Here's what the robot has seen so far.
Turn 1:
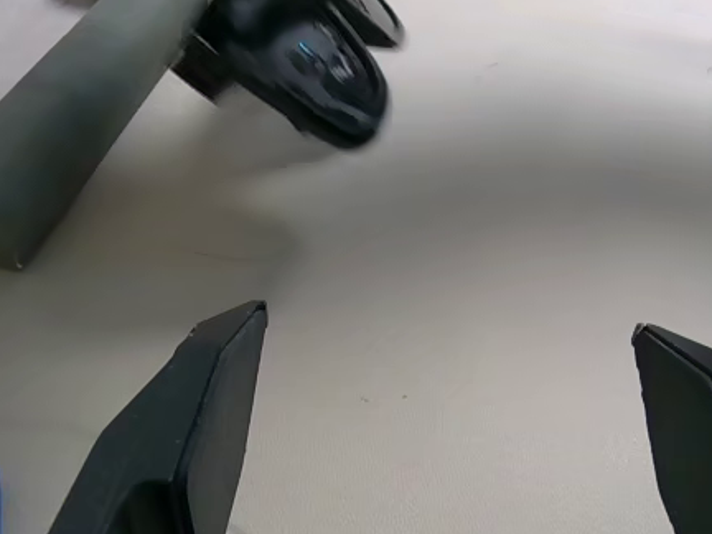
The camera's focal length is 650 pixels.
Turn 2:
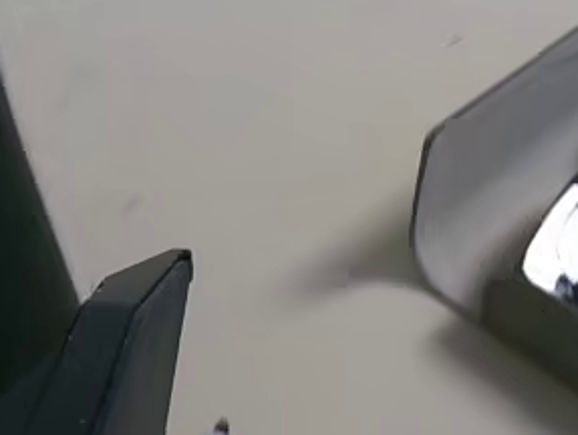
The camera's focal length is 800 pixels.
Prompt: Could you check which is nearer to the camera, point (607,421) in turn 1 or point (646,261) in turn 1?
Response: Point (607,421) in turn 1

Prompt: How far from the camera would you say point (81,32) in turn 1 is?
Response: 23.3 cm

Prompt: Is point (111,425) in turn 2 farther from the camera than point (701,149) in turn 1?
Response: No

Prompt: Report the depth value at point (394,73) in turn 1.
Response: 29.3 cm

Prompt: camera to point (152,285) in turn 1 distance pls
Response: 19.8 cm

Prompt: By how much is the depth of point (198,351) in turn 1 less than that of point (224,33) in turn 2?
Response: 24.9 cm

